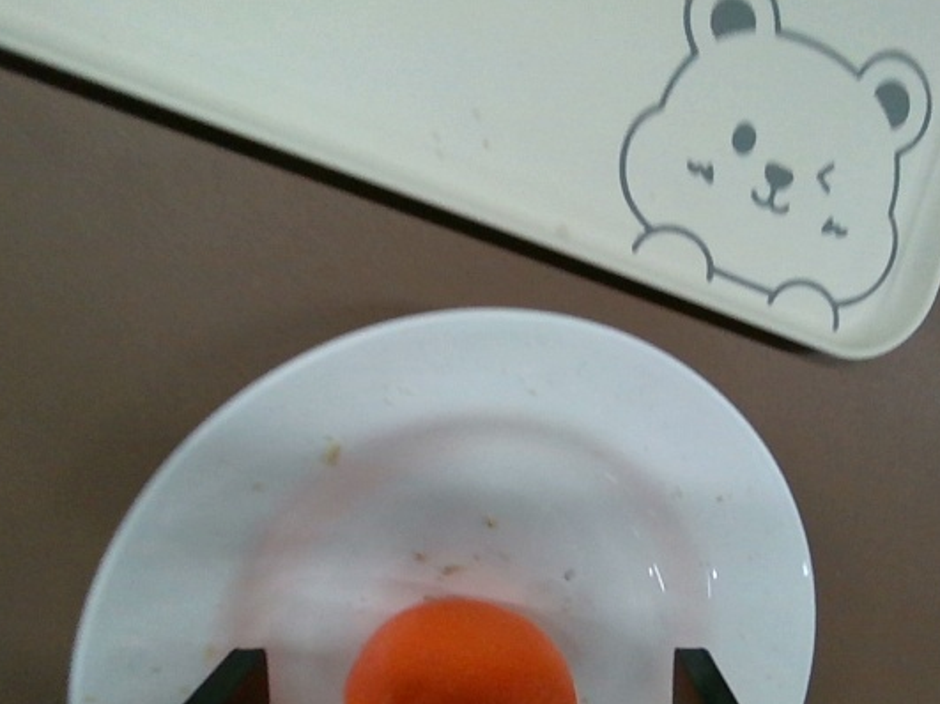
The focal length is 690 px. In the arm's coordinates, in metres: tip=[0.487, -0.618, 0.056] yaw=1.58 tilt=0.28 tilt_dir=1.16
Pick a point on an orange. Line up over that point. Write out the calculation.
Orange: pixel (461, 696)
Going straight down, the gripper lands at: (436, 560)
Gap right in the image ≈ -0.002 m
Gap up in the image ≈ -0.015 m
Image right, in the arm's axes = (cos(yaw), sin(yaw)) = (cos(1.58), sin(1.58)) = (-0.009, 1.000)
Image up, in the arm's axes = (-sin(yaw), cos(yaw)) = (-1.000, -0.009)
Move = gap right * image right + gap up * image up = -0.002 * (-0.009, 1.000) + (-0.015) * (-1.000, -0.009) = (0.015, -0.002) m
Target = tip + move = (0.487, -0.618) + (0.015, -0.002) = (0.502, -0.620) m
Length of the move = sqrt(0.015^2 + (-0.002)^2) = 0.015 m
Lined up before moving (within 0.02 m)? 0.015 < 0.02, so yes
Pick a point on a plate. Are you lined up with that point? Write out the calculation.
Plate: pixel (531, 462)
Going straight down, the gripper lands at: (436, 560)
Gap right in the image ≈ 0.031 m
Gap up in the image ≈ 0.032 m
Image right, in the arm's axes = (cos(yaw), sin(yaw)) = (cos(1.58), sin(1.58)) = (-0.009, 1.000)
Image up, in the arm's axes = (-sin(yaw), cos(yaw)) = (-1.000, -0.009)
Move = gap right * image right + gap up * image up = 0.031 * (-0.009, 1.000) + 0.032 * (-1.000, -0.009) = (-0.032, 0.031) m
Target = tip + move = (0.487, -0.618) + (-0.032, 0.031) = (0.455, -0.587) m
Length of the move = sqrt((-0.032)^2 + 0.031^2) = 0.045 m
Lined up (within 0.02 m)? 0.045 >= 0.02, so no
